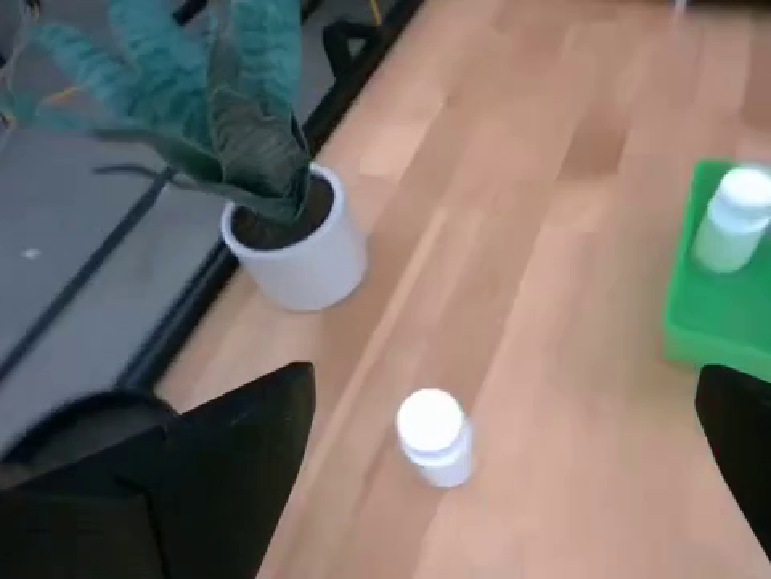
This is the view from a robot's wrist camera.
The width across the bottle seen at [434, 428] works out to 4.0 cm.
